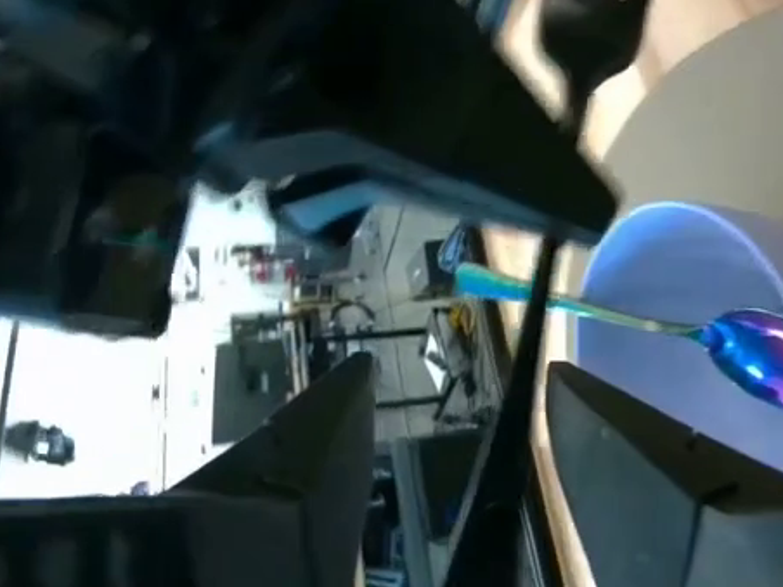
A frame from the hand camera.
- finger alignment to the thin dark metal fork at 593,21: right: 3.1 cm; up: 6.9 cm
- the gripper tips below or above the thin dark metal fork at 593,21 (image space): below
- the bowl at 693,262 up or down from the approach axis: down
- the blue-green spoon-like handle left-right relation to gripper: right
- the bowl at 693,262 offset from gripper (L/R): right: 12.5 cm
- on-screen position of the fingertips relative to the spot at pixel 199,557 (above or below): above
